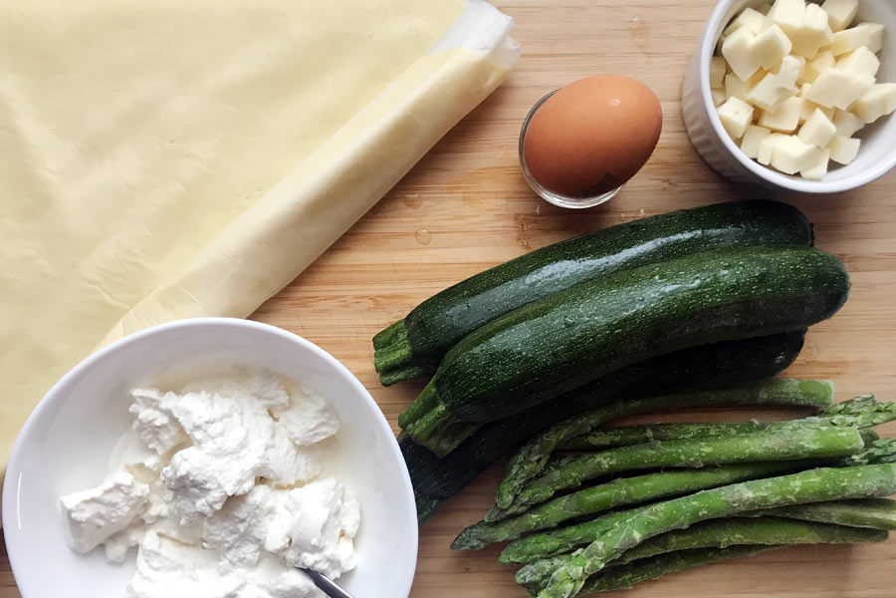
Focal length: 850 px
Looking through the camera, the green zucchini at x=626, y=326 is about 32.9 cm away.
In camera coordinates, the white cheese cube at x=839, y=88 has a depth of 34.0 cm.
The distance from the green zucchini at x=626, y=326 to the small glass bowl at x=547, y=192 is 7.2 cm.
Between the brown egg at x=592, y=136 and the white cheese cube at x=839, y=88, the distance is 10.3 cm.
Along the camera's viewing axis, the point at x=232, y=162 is 36.6 cm out.
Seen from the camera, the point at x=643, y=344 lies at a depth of 33.3 cm.
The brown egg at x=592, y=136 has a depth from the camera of 33.0 cm.
